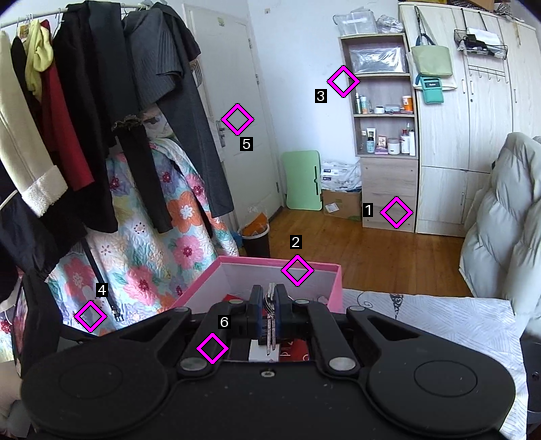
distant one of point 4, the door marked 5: door marked 5
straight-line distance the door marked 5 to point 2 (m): 1.75
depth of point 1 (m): 1.79
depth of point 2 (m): 0.36
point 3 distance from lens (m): 1.72
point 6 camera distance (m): 0.06
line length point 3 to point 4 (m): 2.23
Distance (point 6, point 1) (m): 2.01
